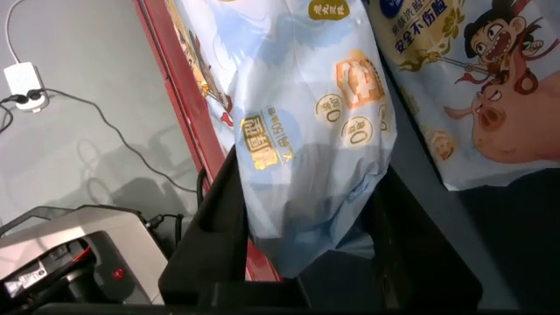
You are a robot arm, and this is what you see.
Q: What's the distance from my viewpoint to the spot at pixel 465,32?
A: 15.1 cm
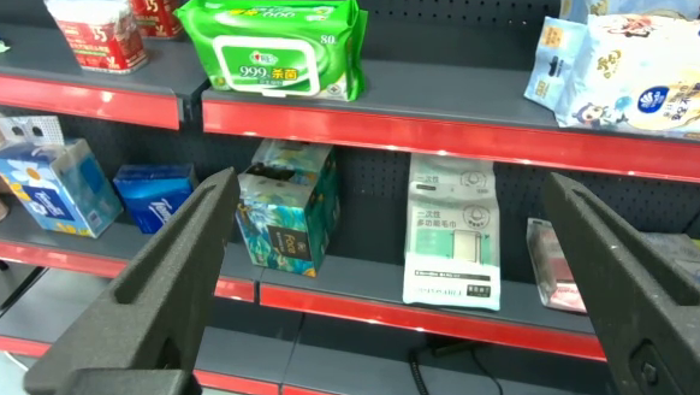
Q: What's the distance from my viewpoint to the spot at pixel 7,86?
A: 53.6 cm
